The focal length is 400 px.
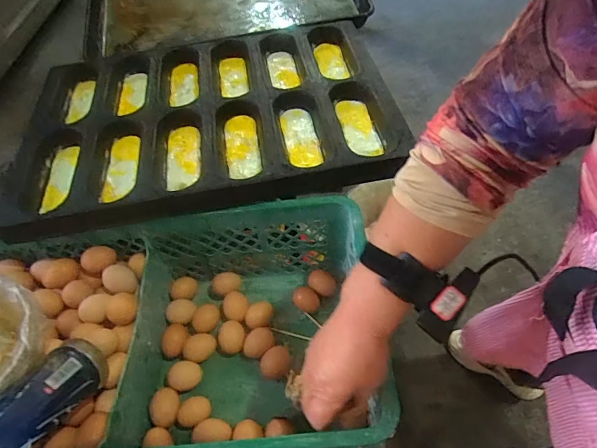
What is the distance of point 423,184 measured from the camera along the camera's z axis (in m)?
0.332

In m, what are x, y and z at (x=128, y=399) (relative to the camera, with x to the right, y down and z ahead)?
(-0.216, 0.222, 0.507)

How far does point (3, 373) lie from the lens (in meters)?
0.412

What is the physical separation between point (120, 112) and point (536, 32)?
2.227 feet

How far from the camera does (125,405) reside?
0.500 m

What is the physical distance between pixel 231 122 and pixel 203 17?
399 millimetres

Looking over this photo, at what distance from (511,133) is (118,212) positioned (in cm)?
48.2

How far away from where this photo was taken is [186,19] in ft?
2.944

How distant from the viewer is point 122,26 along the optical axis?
0.874 meters

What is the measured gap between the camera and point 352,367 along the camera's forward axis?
14.38 inches

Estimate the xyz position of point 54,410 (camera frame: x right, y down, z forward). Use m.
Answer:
(-0.256, 0.196, 0.420)

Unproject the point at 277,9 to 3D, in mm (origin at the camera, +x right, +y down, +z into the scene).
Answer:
(-49, -499, 919)

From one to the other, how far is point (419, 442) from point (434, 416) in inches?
3.13

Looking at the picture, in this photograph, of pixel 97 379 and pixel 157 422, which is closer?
pixel 97 379

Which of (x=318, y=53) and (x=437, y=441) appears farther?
(x=437, y=441)

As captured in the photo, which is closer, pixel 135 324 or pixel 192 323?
pixel 135 324

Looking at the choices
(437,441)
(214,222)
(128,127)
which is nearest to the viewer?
(214,222)

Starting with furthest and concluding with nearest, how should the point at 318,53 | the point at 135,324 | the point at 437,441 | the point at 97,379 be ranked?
the point at 437,441
the point at 318,53
the point at 135,324
the point at 97,379

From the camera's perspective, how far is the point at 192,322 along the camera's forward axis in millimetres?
653

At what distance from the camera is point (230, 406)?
58.3 cm

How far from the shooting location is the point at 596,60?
0.222 m

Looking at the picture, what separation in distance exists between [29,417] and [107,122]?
0.440 m

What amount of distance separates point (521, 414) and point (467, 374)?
0.497ft
